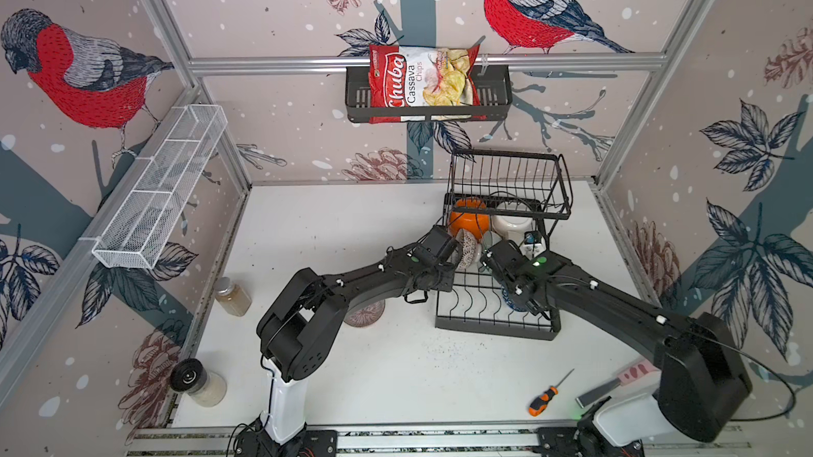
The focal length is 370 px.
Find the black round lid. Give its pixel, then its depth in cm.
(188, 368), 74.2 cm
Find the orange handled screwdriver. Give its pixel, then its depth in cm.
(540, 405), 79.0 cm
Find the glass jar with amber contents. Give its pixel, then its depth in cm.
(231, 296), 88.2 cm
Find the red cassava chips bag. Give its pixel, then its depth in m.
(398, 75), 0.882 m
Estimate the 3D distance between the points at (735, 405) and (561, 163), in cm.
58.4
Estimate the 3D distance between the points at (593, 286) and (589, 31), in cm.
68.4
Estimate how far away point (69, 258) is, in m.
0.61
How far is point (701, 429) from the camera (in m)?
0.43
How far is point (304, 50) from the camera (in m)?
0.94
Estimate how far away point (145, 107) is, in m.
0.83
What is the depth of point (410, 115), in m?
0.91
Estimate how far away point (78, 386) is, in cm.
64.8
